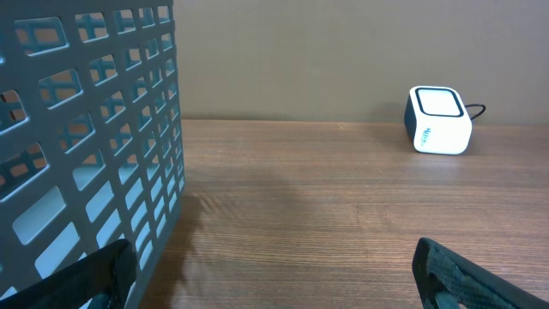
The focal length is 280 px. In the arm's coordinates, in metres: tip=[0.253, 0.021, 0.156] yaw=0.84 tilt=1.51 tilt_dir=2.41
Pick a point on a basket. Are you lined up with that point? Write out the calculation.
Basket: at (92, 178)
Where the gripper would land, going straight down: below the image
Error right in the image: about -0.102 m
Error up in the image: about 0.062 m
Image right, in the arm's axes = (cos(yaw), sin(yaw)) = (cos(0.84), sin(0.84)) = (0.667, 0.745)
Image up, in the arm's axes = (-sin(yaw), cos(yaw)) = (-0.745, 0.667)
Move = error right * image right + error up * image up = -0.102 * (0.667, 0.745) + 0.062 * (-0.745, 0.667) = (-0.114, -0.035) m
Target = tip + move = (0.253, 0.021) + (-0.114, -0.035) = (0.139, -0.014) m
Distance to move = sqrt((-0.114)^2 + (-0.035)^2) = 0.119 m
Lined up (within 0.02 m)? 0.119 >= 0.02, so no
